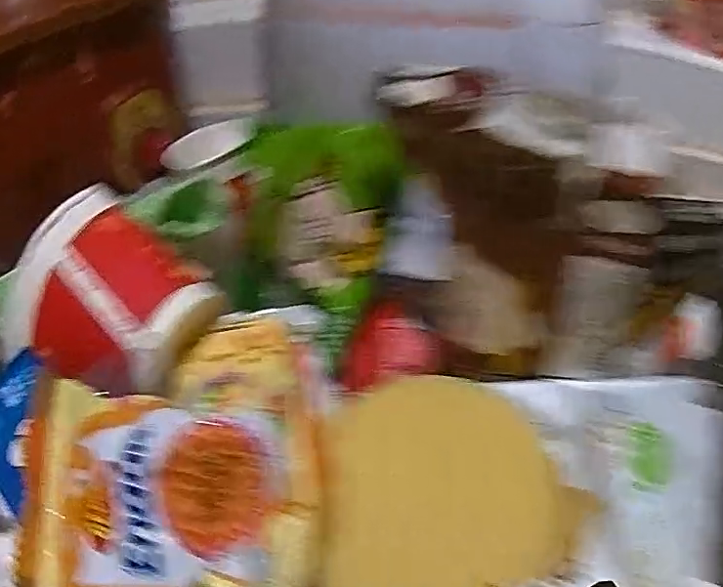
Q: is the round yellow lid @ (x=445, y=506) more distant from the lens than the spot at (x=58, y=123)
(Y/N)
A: N
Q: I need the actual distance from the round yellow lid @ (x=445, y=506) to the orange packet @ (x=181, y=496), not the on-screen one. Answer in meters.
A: I get 0.083 meters.
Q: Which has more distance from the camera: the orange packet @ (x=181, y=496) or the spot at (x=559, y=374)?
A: That would be the spot at (x=559, y=374).
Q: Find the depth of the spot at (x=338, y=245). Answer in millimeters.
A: The spot at (x=338, y=245) sits about 251 millimeters away.
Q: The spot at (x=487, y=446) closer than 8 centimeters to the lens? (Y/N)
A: N
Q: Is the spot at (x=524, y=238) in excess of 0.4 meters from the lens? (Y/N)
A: N
